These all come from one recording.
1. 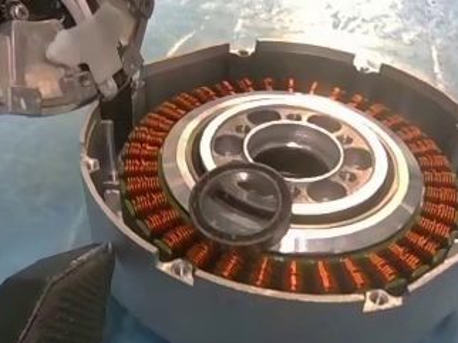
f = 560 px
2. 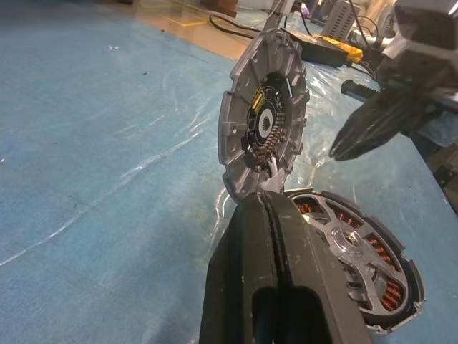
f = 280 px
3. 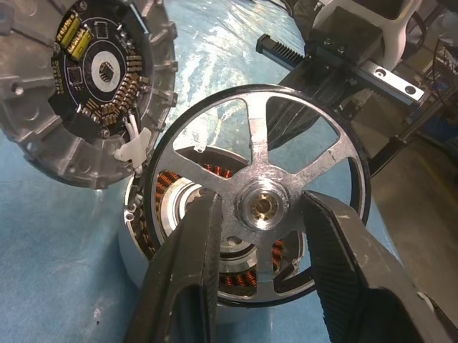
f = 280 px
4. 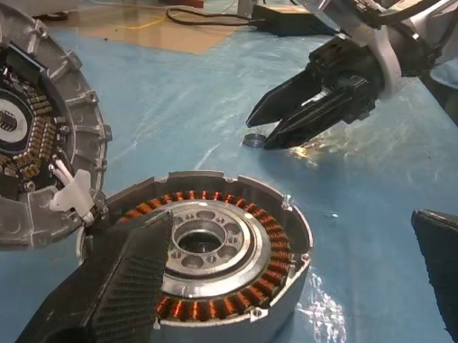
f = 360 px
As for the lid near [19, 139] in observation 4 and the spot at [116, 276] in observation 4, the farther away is the lid near [19, 139] in observation 4.
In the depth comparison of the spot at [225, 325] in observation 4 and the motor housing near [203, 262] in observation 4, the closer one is the spot at [225, 325] in observation 4.
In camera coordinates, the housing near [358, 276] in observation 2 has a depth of 15 cm.
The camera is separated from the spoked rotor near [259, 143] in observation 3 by 10 cm.
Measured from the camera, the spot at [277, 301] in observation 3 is 11 cm away.
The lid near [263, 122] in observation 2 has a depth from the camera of 13 cm.
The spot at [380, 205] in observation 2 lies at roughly 27 cm from the camera.
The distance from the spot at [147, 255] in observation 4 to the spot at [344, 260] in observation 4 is 14 cm.
